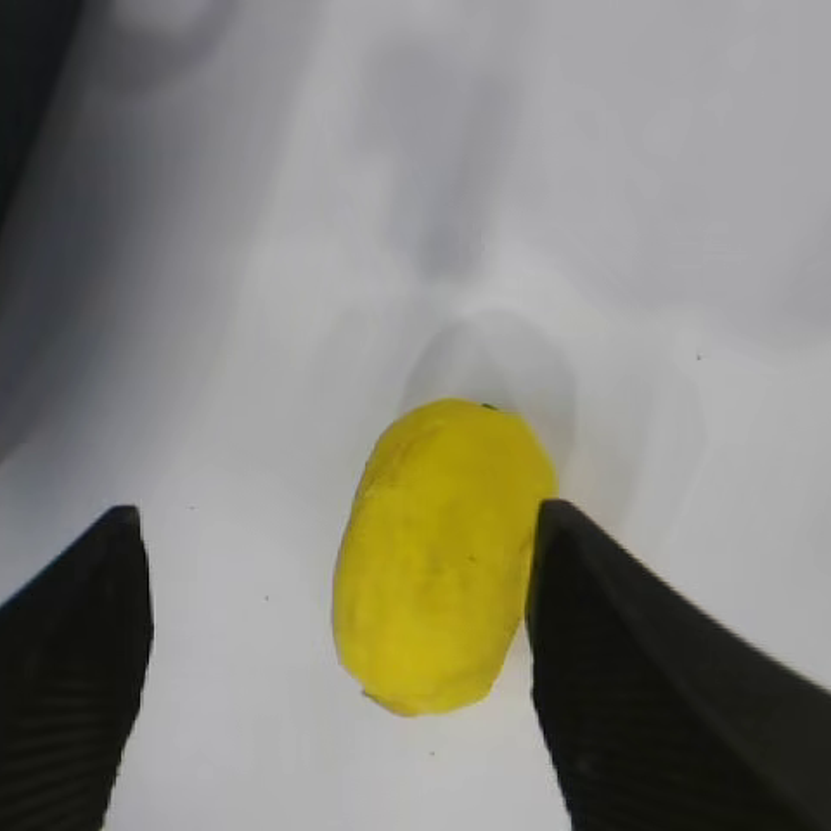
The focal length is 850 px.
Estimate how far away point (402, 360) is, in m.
0.224
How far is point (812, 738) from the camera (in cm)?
6.7
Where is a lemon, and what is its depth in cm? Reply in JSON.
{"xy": [442, 554], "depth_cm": 17.1}
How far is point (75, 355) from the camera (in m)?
0.263
